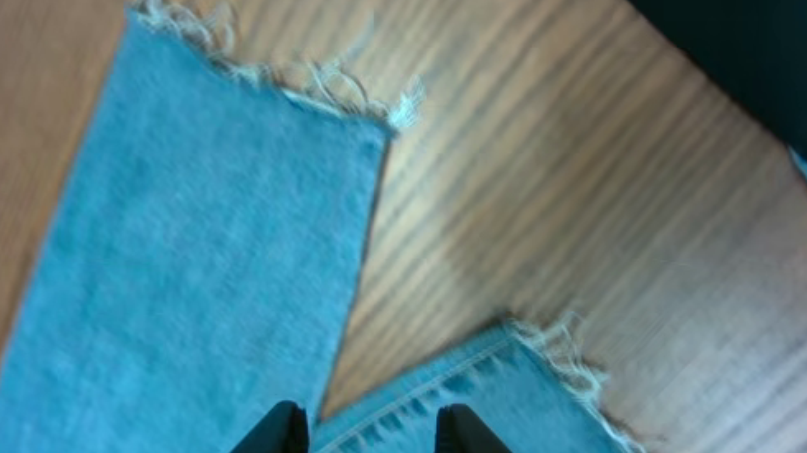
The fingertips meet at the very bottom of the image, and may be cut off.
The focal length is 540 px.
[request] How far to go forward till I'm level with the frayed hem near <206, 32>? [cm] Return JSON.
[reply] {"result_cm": 15.8}
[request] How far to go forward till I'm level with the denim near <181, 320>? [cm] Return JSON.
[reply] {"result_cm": 13.6}
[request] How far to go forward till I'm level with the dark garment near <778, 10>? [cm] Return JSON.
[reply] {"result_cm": 10.1}
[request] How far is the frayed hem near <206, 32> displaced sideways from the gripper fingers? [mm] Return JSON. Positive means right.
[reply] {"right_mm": -67}
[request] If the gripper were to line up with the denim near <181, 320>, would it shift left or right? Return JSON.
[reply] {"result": "left"}
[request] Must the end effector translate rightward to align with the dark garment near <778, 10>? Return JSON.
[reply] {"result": true}
